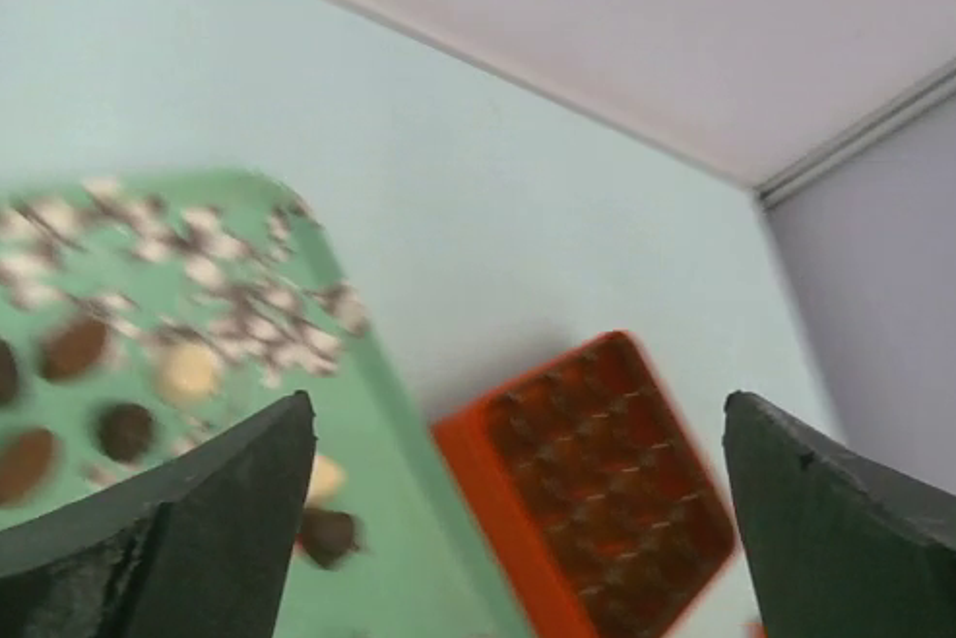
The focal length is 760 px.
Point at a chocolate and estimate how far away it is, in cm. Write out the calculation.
Location: (125, 423)
Opposite edges: (126, 404), (126, 462)
Apparent span = 462 - 404 = 58 px
Actual span ≈ 2.7 cm
Distance = focal length × actual span / apparent span = 760 × 2.7 / 58 = 35.4 cm
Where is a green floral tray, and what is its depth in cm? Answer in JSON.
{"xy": [216, 256], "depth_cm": 43.7}
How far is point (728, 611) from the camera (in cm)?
59.2
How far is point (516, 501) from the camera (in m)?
0.429
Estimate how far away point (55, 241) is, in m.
0.380
